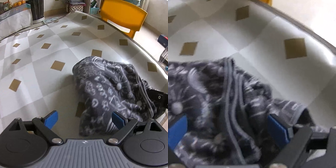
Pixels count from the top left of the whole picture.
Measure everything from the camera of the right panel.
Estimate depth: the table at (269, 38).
35.8 cm.

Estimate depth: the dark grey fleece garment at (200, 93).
25.0 cm.

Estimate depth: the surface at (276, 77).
31.6 cm.

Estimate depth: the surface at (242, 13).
42.4 cm.

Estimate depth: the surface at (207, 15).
46.7 cm.

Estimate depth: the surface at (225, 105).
23.2 cm.

